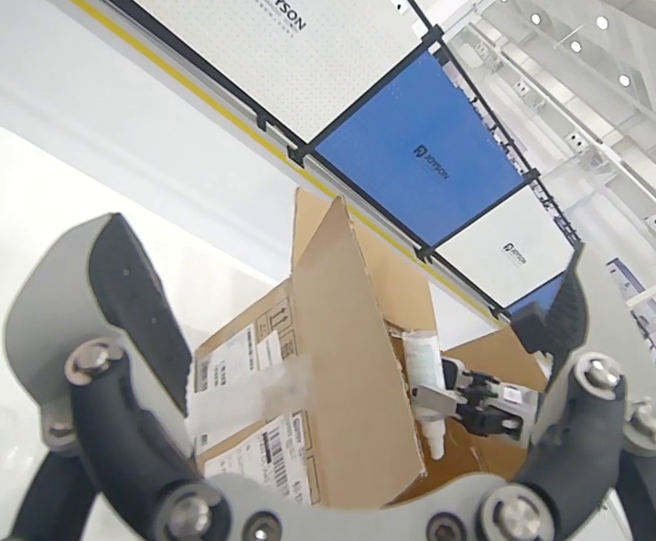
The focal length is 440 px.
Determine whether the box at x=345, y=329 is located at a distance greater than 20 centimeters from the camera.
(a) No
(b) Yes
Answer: (b) Yes
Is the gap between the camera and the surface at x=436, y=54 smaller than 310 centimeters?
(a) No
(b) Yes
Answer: (b) Yes
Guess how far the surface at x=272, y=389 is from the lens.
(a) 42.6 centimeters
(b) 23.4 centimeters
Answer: (a) 42.6 centimeters
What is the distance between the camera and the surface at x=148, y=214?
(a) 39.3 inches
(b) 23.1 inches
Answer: (b) 23.1 inches
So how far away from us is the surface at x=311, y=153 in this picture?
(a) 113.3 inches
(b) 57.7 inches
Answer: (a) 113.3 inches
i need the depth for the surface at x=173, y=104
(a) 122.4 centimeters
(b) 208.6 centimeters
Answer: (b) 208.6 centimeters
